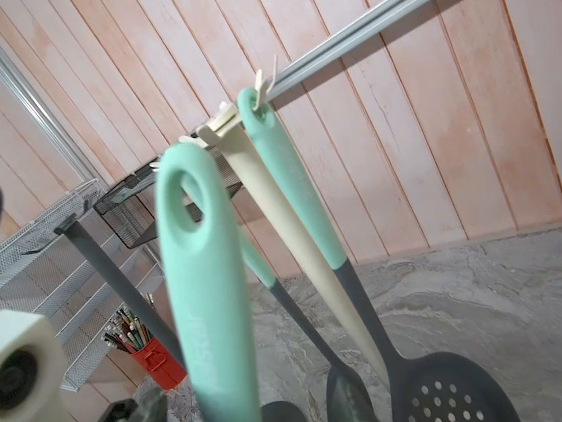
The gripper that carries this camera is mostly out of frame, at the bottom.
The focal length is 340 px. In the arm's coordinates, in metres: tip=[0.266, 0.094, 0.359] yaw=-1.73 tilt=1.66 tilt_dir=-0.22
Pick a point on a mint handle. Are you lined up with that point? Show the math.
Mint handle: at (208, 305)
Going straight down, the gripper lands at: (256, 406)
Error right in the picture ≈ 0.007 m, ignoring height (the point only appears left of the landing spot because of the viewpoint)
Error up in the picture ≈ 0.001 m
Picture right, in the arm's axes = (cos(yaw), sin(yaw)) = (cos(-1.73), sin(-1.73)) = (-0.159, -0.987)
Picture up, in the arm's axes = (-sin(yaw), cos(yaw)) = (0.987, -0.159)
Move = error right × picture right + error up × picture up = 0.007 × (-0.159, -0.987) + 0.001 × (0.987, -0.159) = (0.000, -0.007) m
Target = tip + move = (0.266, 0.094) + (0.000, -0.007) = (0.266, 0.087) m
Length of the move = √(0.000² + (-0.007)²) = 0.007 m
Lined up (within 0.02 m)? 0.007 < 0.02, so yes
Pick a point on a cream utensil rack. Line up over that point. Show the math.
Cream utensil rack: at (219, 122)
Going straight down, the gripper lands at: (256, 406)
Error right in the picture ≈ 0.012 m, ignoring height (the point only appears left of the landing spot because of the viewpoint)
Error up in the picture ≈ 0.141 m
Picture right, in the arm's axes = (cos(yaw), sin(yaw)) = (cos(-1.73), sin(-1.73)) = (-0.159, -0.987)
Picture up, in the arm's axes = (-sin(yaw), cos(yaw)) = (0.987, -0.159)
Move = error right × picture right + error up × picture up = 0.012 × (-0.159, -0.987) + 0.141 × (0.987, -0.159) = (0.137, -0.034) m
Target = tip + move = (0.266, 0.094) + (0.137, -0.034) = (0.403, 0.060) m
Length of the move = √(0.137² + (-0.034)²) = 0.141 m
Already lined up (within 0.02 m)? 0.141 ≥ 0.02, so no
